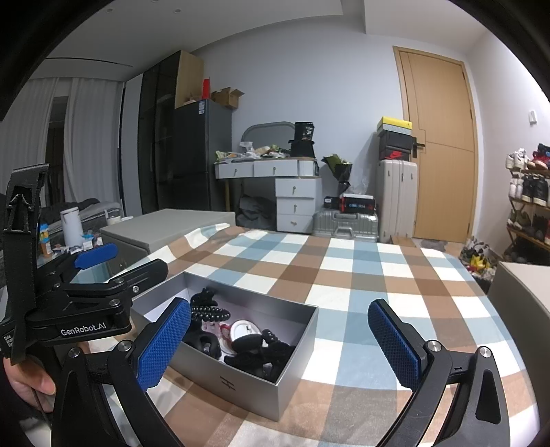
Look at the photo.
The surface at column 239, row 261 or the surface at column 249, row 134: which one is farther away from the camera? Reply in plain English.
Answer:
Looks like the surface at column 249, row 134.
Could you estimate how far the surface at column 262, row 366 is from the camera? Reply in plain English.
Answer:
It's 0.16 m away.
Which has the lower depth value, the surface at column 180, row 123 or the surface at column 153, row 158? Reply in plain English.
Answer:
The surface at column 180, row 123.
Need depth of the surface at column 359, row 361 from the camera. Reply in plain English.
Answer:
Looks like 0.19 m.
